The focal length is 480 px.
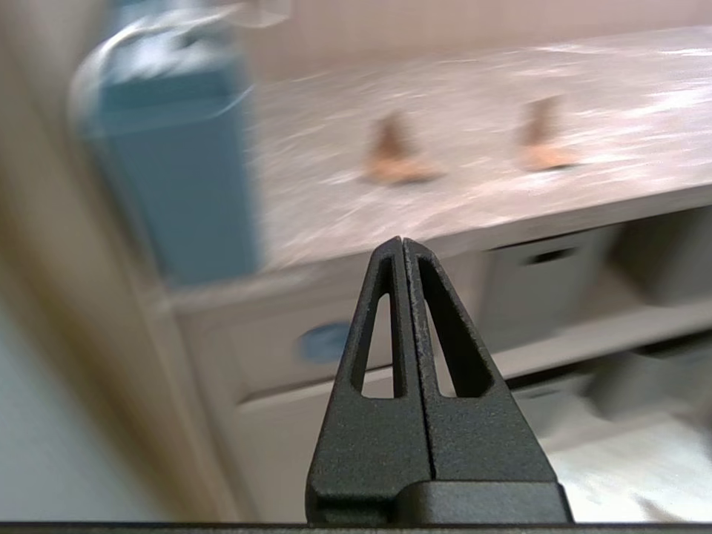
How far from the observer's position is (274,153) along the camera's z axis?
2.073 ft

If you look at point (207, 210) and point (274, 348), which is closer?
point (207, 210)

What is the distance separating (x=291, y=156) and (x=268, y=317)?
0.687ft

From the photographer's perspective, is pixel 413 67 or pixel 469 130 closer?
pixel 469 130

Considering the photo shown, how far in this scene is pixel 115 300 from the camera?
1.416 ft

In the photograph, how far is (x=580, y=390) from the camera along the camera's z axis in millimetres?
1281

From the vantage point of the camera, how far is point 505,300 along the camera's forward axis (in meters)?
0.797

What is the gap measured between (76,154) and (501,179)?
45.5 centimetres

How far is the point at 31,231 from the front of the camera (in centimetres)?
35.7

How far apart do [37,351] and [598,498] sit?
124.3 centimetres

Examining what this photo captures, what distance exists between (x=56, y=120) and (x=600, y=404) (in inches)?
50.84

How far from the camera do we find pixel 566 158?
62.8 cm

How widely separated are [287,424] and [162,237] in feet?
1.520

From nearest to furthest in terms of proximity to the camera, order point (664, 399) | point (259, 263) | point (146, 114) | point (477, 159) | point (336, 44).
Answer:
point (146, 114)
point (259, 263)
point (477, 159)
point (336, 44)
point (664, 399)

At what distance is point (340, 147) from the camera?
2.114 feet

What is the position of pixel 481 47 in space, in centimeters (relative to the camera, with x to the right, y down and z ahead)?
(23.5, -41.6, 91.2)

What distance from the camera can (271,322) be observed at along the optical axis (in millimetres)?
596

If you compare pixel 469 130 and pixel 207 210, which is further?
pixel 469 130

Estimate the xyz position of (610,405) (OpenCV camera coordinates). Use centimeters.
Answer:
(63.0, 34.4, 118.2)

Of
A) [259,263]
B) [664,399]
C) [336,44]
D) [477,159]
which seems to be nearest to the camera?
[259,263]

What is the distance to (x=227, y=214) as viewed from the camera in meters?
0.403

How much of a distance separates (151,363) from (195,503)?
373 millimetres

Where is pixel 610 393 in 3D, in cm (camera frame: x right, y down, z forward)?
(61.7, 30.8, 116.0)
